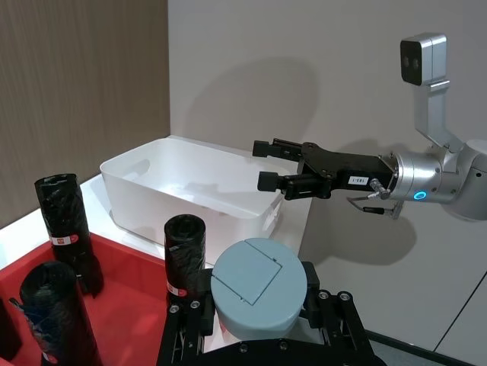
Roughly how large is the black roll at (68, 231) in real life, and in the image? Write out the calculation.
Actual size ≈ 15.4 cm
Opposite edges: (54, 176), (84, 292)
Size in pixels = √((84 - 54)² + (292 - 176)²) = 120 px
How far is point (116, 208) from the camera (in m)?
0.518
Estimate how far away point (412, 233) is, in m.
0.898
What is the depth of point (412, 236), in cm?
90.1
